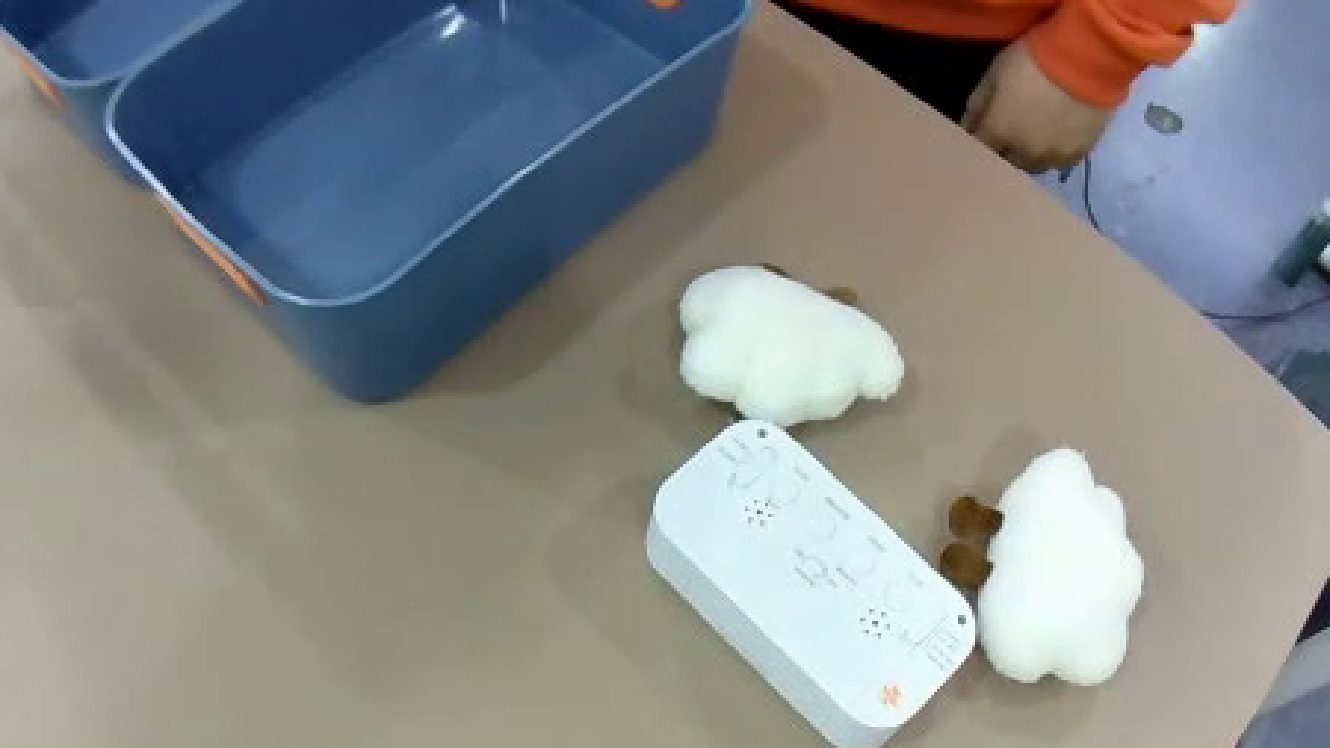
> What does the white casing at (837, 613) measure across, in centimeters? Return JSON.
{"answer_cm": 7.8}
